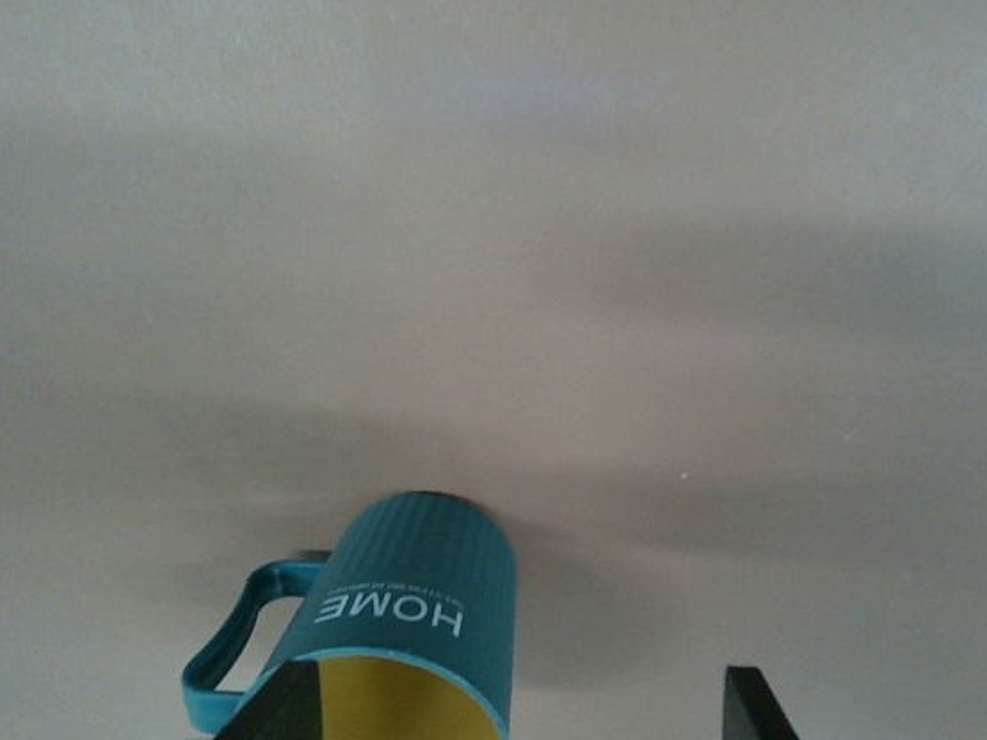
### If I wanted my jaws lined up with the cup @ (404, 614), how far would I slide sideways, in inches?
left: 1.6 inches

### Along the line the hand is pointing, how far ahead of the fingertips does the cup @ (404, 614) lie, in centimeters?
4.3 centimeters

